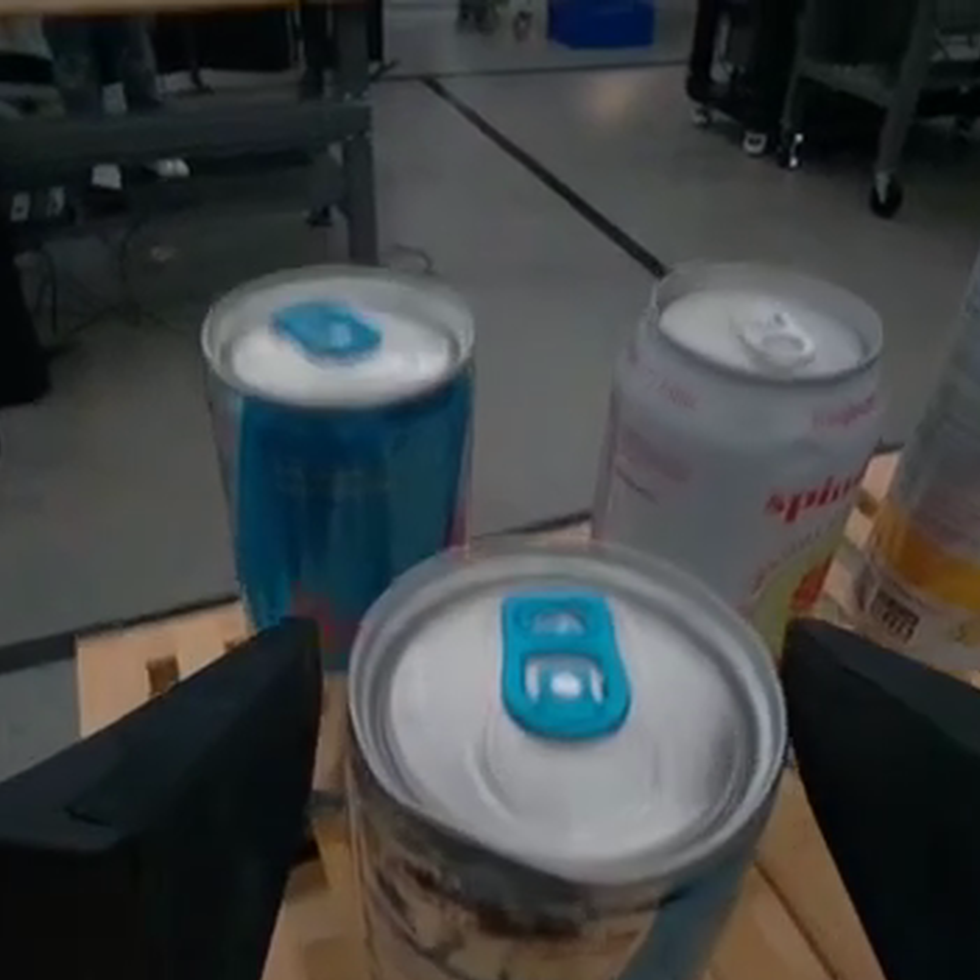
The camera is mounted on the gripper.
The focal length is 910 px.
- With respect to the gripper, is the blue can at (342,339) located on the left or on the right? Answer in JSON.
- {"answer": "left"}
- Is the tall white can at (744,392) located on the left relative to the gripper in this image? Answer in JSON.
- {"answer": false}
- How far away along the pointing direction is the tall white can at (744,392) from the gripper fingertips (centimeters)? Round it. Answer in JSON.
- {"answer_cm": 9}
